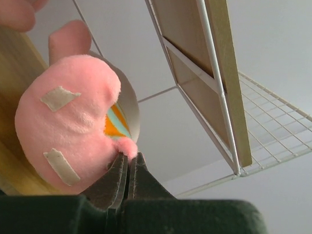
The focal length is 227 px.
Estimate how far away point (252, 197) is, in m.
0.765
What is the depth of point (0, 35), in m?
0.209
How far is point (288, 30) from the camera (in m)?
0.492
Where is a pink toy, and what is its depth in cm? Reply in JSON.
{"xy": [68, 124], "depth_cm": 12.3}
